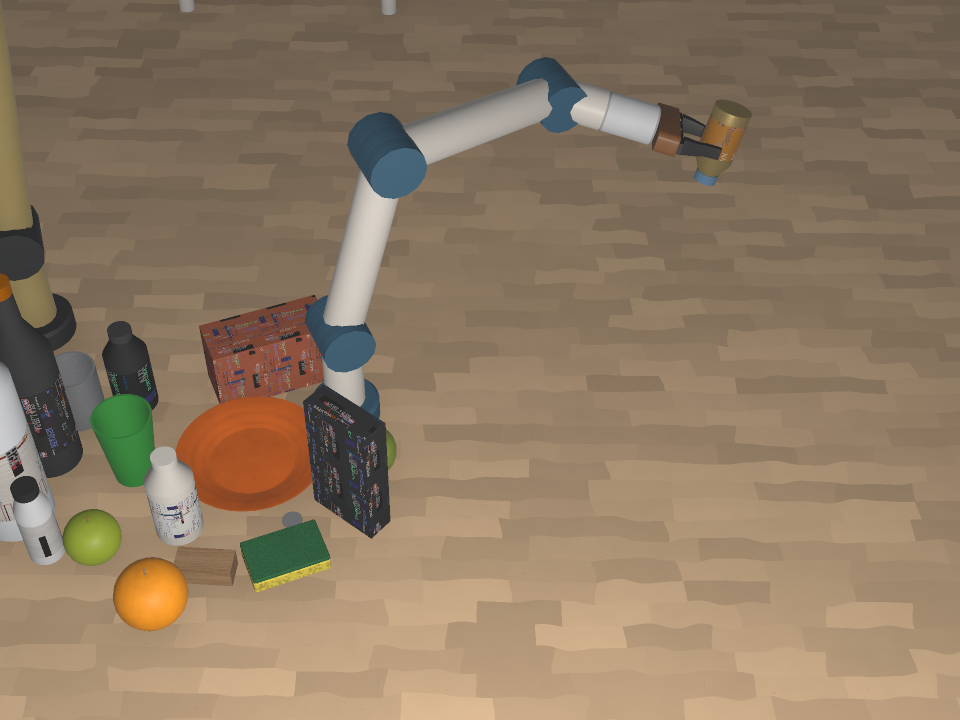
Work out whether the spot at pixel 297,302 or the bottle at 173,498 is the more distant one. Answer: spot at pixel 297,302
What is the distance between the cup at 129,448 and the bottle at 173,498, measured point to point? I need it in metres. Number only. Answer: 0.11
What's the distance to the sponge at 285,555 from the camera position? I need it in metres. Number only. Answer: 1.54
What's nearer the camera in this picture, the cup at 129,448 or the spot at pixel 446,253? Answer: cup at 129,448
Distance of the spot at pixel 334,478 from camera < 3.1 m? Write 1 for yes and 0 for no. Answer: 1
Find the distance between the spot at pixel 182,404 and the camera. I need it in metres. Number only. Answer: 1.74
